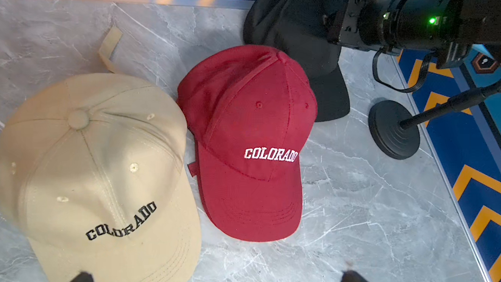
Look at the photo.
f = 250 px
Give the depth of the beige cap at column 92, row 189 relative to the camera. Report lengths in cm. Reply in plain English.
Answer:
Measured from the camera, the beige cap at column 92, row 189 is 21.2 centimetres away.
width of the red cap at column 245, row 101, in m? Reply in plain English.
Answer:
The span of the red cap at column 245, row 101 from edge to edge is 0.156 metres.
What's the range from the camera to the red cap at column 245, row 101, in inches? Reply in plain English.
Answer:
The red cap at column 245, row 101 appears at a camera distance of 12.0 inches.
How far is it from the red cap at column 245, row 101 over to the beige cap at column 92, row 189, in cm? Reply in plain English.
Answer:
The vector from the red cap at column 245, row 101 to the beige cap at column 92, row 189 has a length of 18.6 centimetres.
